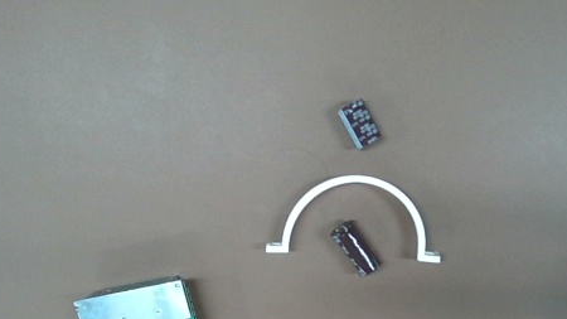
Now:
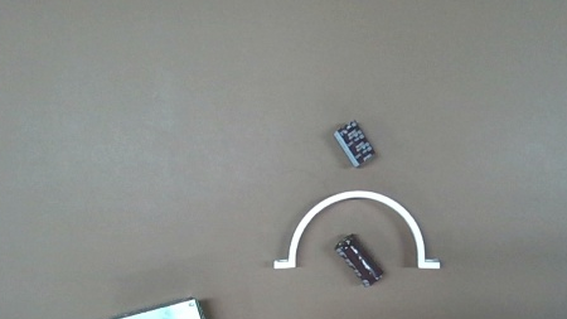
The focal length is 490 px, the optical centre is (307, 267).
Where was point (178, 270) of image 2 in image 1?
[165, 247]
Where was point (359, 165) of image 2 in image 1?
[363, 148]
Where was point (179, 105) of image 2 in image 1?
[172, 69]
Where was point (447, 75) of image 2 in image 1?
[465, 54]
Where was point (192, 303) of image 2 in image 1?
[178, 284]
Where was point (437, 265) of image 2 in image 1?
[438, 259]
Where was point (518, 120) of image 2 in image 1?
[537, 108]
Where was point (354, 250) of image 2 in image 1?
[351, 237]
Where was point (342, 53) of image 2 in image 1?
[352, 22]
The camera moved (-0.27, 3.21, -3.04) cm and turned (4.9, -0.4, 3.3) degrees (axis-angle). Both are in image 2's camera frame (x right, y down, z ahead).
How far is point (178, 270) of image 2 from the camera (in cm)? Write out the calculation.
Match in image 1: (165, 247)
Lens distortion: small
Without the rotation = (165, 247) rotated by (-4.9, 0.4, -3.3) degrees = (169, 297)
Shift in y = 297 - 270 = 27 px
Pixels from centre = 297 - 267 = 30 px
Depth = (focal length * move down - pixels from centre * move ahead) / shift = (490 * 3.21 - 30 * (-3.04)) / 27 = (1572.9 - (-91.2)) / 27 = 1664.1 / 27 = 61.6 cm
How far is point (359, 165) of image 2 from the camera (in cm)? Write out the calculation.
Match in image 1: (363, 148)
Lens distortion: small
Without the rotation = (363, 148) rotated by (-4.9, 0.4, -3.3) degrees = (360, 188)
Shift in y = 188 - 165 = 23 px
Pixels from centre = 188 - 267 = -79 px
Depth = (focal length * move down - pixels from centre * move ahead) / shift = (490 * 3.21 - (-79) * (-3.04)) / 23 = (1572.9 - 240.16) / 23 = 1332.74 / 23 = 57.9 cm
